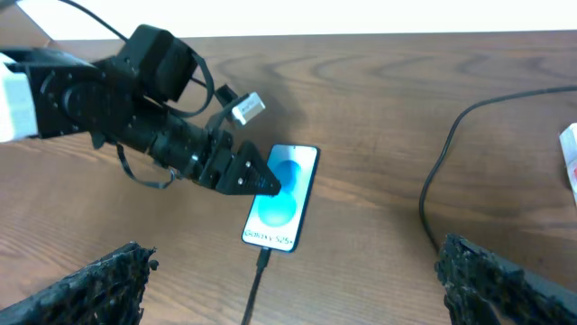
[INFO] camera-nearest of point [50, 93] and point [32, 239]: Point [50, 93].
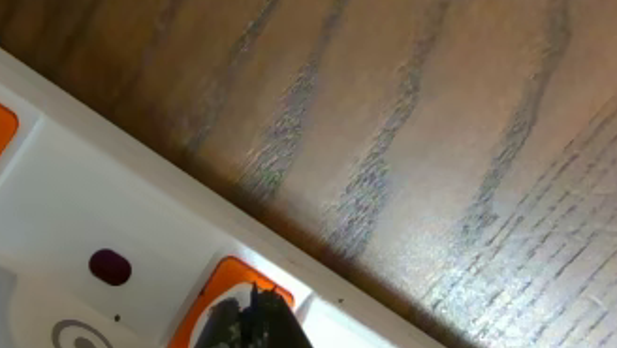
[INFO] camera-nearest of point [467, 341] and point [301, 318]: Point [301, 318].
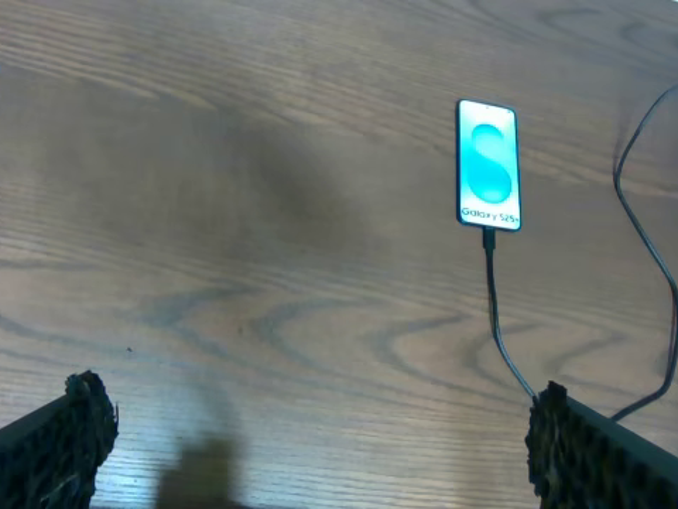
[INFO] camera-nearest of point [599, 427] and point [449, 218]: Point [599, 427].
